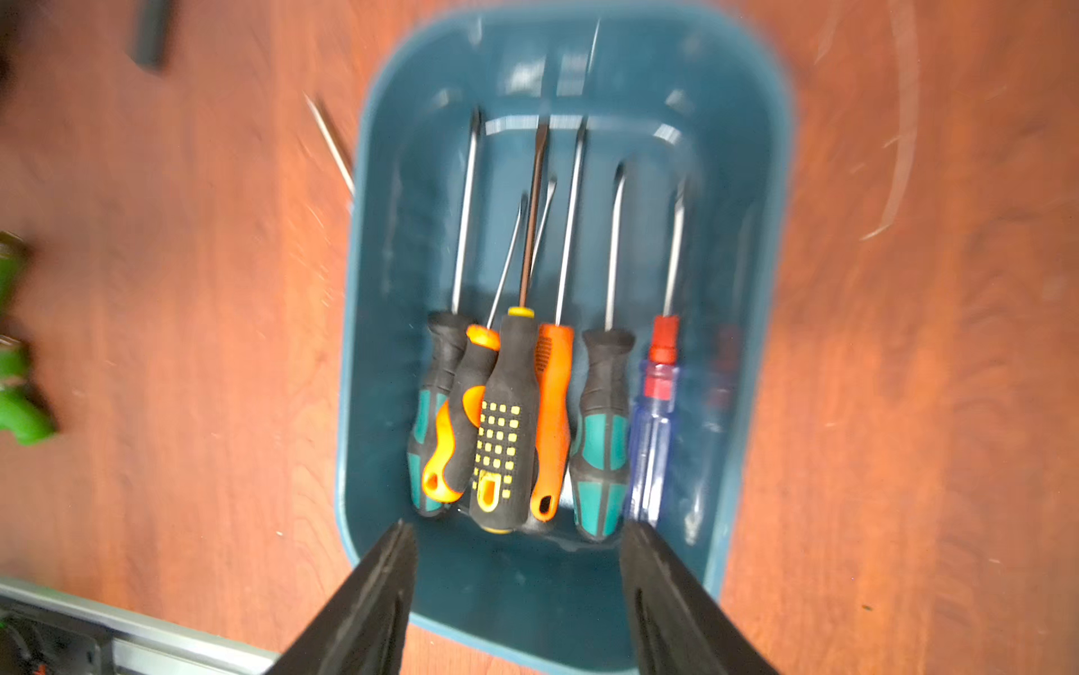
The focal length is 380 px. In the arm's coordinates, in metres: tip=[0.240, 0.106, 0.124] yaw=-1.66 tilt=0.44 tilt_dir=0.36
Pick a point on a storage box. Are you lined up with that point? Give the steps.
Storage box: at (373, 350)
Where the gripper would land: (566, 432)
Error right in the picture ≈ -0.091 m
Error up in the picture ≈ 0.037 m
Picture right, in the arm's axes = (cos(yaw), sin(yaw)) = (cos(-1.66), sin(-1.66)) = (-0.089, -0.996)
Picture up, in the arm's axes = (-sin(yaw), cos(yaw)) = (0.996, -0.089)
Move = error right × picture right + error up × picture up = -0.091 × (-0.089, -0.996) + 0.037 × (0.996, -0.089) = (0.045, 0.087) m
New position = tip + move = (0.240, 0.106) + (0.045, 0.087) = (0.285, 0.193) m
Distance to move = √(0.045² + 0.087²) = 0.098 m
Lined up (within 0.02 m)? 0.098 ≥ 0.02, so no
